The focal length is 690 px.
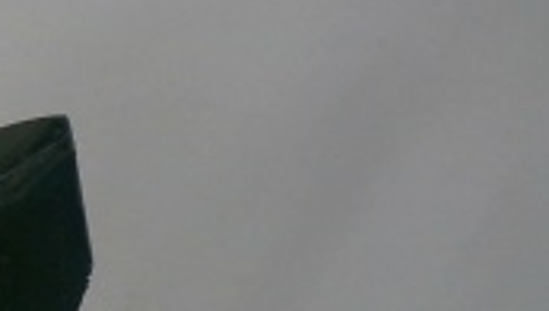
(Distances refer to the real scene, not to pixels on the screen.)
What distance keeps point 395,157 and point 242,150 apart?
0.199 ft

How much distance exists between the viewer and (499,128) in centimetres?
27.2

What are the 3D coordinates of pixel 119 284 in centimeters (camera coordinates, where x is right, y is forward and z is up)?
(-5.5, 26.0, -4.7)

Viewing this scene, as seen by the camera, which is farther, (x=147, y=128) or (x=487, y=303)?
(x=147, y=128)

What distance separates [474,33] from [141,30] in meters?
0.144

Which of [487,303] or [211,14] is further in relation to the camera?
[211,14]

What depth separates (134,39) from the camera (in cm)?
30.6

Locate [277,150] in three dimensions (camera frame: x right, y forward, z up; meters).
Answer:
(0.002, 0.277, 0.002)

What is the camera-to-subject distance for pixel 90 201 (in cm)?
27.5

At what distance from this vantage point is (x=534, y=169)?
26.3 cm

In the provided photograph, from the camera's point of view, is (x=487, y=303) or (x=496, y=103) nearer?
(x=487, y=303)

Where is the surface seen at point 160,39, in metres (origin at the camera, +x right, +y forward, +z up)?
(-0.047, 0.305, 0.049)

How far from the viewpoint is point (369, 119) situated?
28.0 cm

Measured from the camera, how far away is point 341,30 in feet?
0.985

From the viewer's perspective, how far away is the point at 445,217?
258 mm

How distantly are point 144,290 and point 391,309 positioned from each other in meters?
0.089

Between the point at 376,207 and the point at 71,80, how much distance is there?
13.7 centimetres

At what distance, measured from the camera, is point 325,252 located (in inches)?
10.12

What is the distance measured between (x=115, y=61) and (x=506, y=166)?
0.168 metres

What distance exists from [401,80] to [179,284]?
12.1 centimetres

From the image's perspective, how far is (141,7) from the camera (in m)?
0.314
